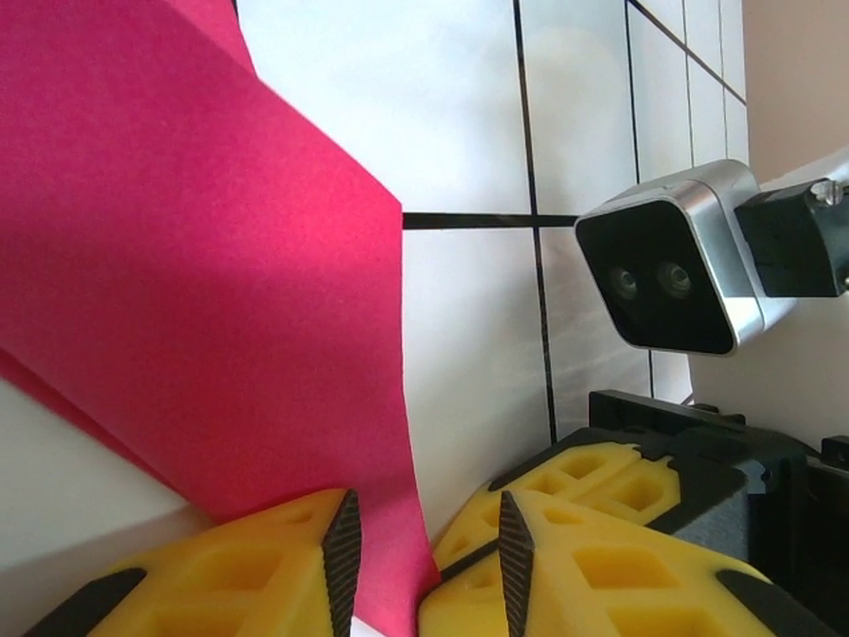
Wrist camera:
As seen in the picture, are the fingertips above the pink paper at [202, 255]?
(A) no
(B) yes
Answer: (A) no
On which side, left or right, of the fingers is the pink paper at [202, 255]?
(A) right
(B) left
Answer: (B) left
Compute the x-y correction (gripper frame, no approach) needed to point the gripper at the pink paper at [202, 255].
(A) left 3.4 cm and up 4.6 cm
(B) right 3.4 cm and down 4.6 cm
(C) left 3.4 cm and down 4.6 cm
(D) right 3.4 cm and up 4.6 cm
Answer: (A) left 3.4 cm and up 4.6 cm
